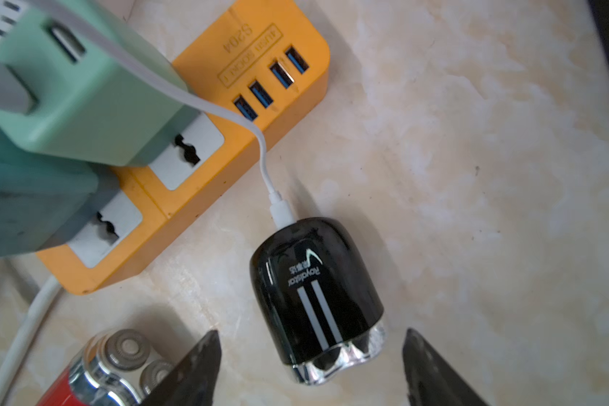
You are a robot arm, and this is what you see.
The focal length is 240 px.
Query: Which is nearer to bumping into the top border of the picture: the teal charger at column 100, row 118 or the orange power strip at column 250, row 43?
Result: The orange power strip
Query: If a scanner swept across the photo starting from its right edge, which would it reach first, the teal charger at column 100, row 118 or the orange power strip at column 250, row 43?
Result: The orange power strip
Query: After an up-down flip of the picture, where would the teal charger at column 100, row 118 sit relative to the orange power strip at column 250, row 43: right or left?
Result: Left
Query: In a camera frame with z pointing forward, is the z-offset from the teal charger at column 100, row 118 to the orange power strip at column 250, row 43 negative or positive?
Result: Positive
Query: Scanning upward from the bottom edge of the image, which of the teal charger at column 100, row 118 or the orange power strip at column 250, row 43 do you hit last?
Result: The orange power strip
